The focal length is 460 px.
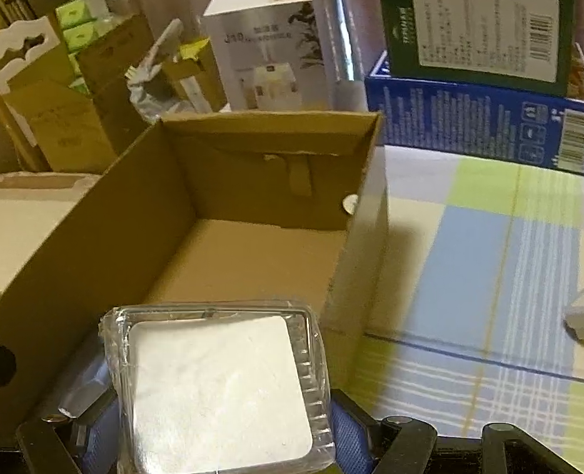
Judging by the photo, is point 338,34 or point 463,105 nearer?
point 463,105

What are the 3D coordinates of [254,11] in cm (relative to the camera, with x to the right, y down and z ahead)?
(-3.6, -26.7, 50.6)

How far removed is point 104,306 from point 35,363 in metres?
0.086

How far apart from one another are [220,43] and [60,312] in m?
0.382

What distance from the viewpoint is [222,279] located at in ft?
1.419

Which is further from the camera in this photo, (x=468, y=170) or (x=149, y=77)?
(x=149, y=77)

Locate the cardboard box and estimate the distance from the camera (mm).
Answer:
(77, 253), 340 mm

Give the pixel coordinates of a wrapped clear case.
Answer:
(220, 397)

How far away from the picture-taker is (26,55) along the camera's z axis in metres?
1.249

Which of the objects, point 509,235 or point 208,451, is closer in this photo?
point 208,451

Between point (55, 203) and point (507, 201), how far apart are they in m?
1.109

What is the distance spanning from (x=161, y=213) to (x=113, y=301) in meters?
0.104

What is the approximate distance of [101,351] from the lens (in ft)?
1.061

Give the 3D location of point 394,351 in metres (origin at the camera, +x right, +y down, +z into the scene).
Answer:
(0.081, 0.087, 0.349)

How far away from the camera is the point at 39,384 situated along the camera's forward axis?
300 millimetres

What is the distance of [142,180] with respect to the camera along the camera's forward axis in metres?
0.412

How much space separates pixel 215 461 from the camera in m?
0.112

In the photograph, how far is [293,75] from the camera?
1.837ft

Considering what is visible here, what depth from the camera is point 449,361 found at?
33.4 centimetres
